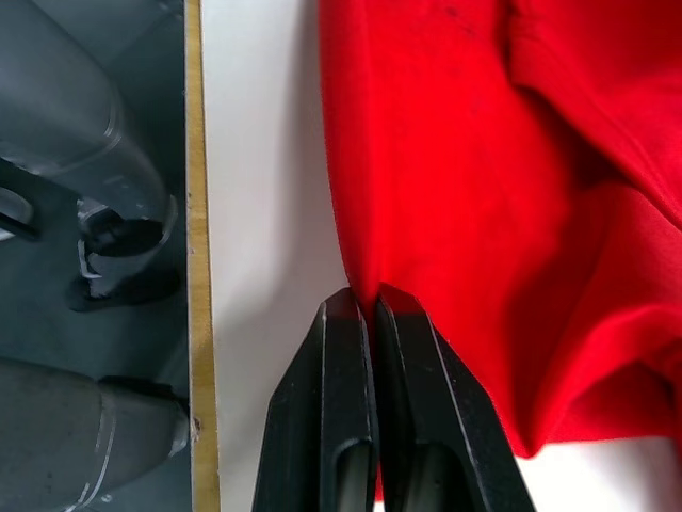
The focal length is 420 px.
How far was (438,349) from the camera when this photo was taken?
7.1 cm

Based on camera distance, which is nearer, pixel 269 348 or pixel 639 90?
pixel 269 348

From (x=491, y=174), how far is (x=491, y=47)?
6.1 centimetres

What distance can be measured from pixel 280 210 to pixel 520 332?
0.075m

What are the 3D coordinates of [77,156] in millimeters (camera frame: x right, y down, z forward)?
(-210, -77, 330)

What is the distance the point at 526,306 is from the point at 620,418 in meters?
0.037

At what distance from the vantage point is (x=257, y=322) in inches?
4.27

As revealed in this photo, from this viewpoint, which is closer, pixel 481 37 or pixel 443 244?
pixel 443 244

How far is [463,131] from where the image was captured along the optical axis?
139 mm

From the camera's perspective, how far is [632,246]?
11.7 cm

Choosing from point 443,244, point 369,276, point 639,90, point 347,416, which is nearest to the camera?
point 347,416

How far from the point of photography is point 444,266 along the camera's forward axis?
0.115 meters

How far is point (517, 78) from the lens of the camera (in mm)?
153

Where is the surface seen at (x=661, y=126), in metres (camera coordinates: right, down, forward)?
(0.117, -0.046, 0.150)

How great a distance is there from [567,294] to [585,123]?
0.070m

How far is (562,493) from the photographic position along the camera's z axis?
0.103 meters

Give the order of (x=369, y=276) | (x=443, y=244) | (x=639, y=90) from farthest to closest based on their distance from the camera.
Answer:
(x=639, y=90) → (x=443, y=244) → (x=369, y=276)

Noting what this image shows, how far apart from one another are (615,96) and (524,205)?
64 mm

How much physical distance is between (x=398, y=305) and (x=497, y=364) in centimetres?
4.7

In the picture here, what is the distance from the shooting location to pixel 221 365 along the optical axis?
10.4 centimetres

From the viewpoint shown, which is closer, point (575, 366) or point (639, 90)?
point (575, 366)

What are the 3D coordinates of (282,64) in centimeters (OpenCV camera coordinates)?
(-2.0, -6.4, 14.2)

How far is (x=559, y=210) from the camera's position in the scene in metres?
0.135
